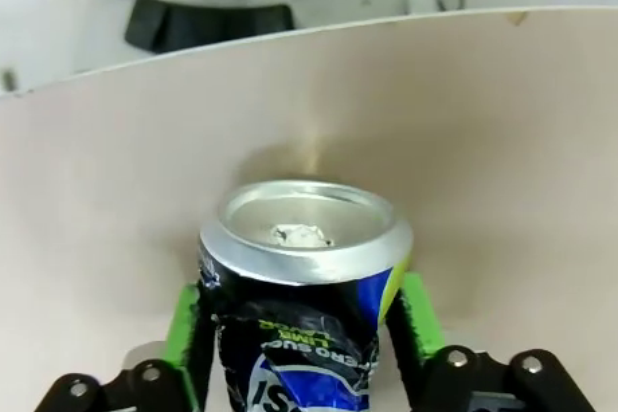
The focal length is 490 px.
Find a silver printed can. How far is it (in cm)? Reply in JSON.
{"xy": [278, 239], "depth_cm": 11.2}
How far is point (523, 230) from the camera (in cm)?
12.9
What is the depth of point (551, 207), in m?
0.126
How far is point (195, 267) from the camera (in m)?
0.144
